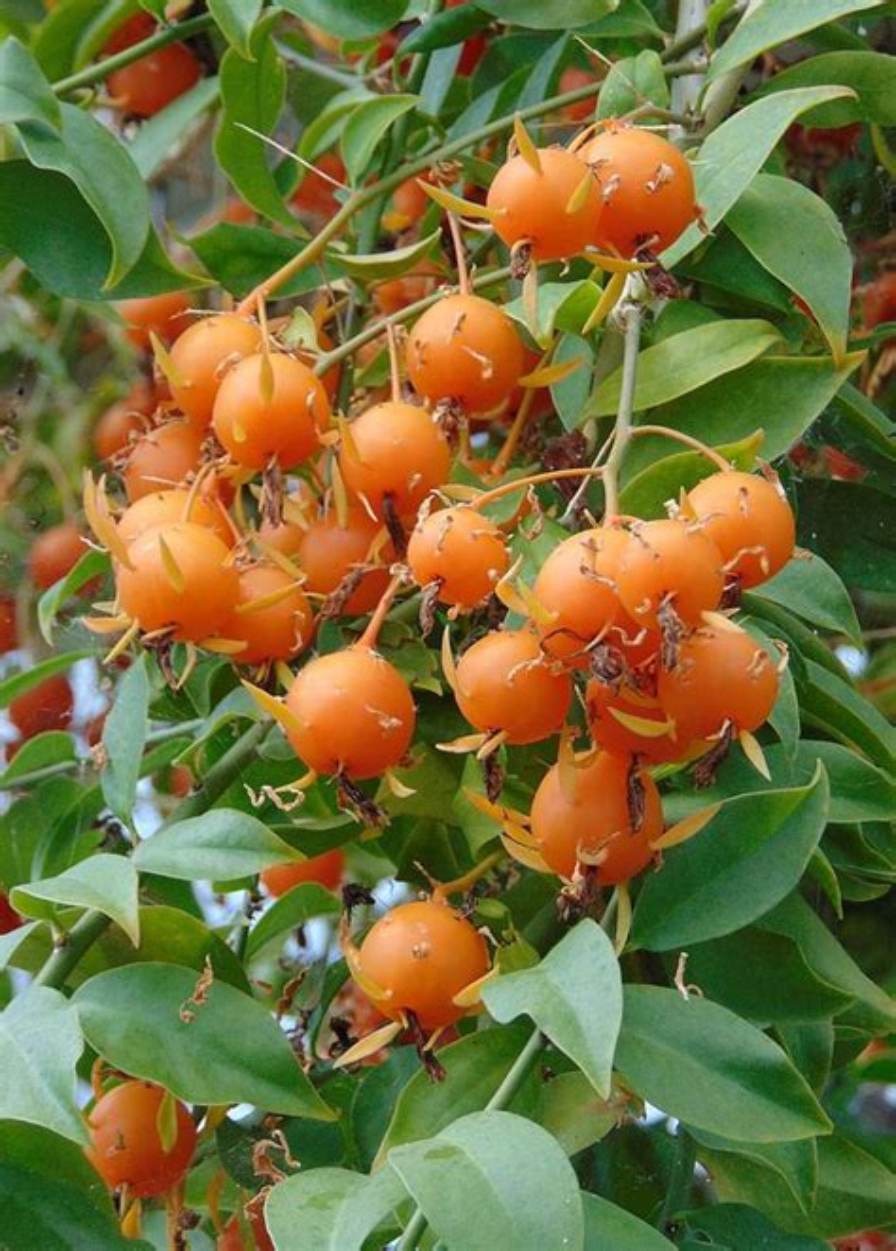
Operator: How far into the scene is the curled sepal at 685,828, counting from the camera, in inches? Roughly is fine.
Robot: Approx. 17in.
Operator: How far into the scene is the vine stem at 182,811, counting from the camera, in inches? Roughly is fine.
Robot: Approx. 19in.
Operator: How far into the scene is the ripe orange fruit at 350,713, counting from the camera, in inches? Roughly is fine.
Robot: Approx. 17in.
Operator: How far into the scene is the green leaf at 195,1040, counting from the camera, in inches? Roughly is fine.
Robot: Approx. 17in.
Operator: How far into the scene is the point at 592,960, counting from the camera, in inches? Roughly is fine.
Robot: Approx. 16in.
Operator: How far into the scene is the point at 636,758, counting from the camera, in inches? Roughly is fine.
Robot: Approx. 16in.
